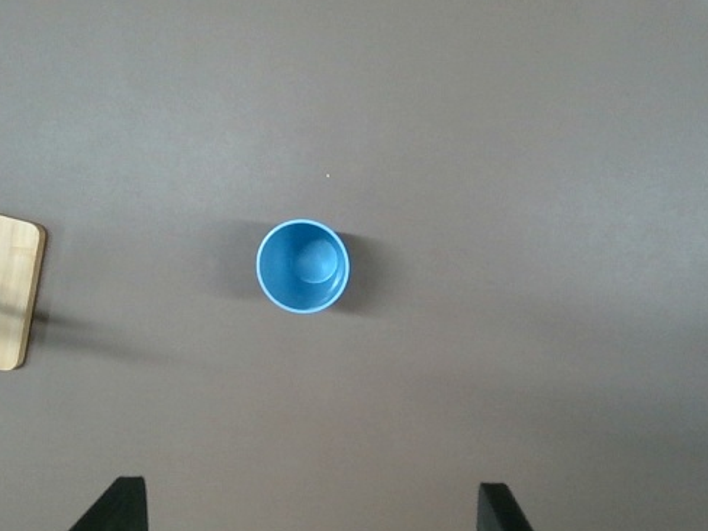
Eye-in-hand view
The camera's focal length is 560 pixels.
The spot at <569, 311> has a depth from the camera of five hundred seventy-six millimetres.
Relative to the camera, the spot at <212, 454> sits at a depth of five hundred ninety-one millimetres.
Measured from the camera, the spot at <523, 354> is five hundred seventy-nine millimetres away.
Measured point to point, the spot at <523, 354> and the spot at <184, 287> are three hundred fifty-seven millimetres apart.
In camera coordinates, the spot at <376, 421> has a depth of five hundred eighty-six millimetres.
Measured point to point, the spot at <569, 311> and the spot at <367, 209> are two hundred thirty-one millimetres apart.
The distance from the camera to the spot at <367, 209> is five hundred seventy-three millimetres.
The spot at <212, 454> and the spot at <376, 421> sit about one hundred eighty millimetres from each other.
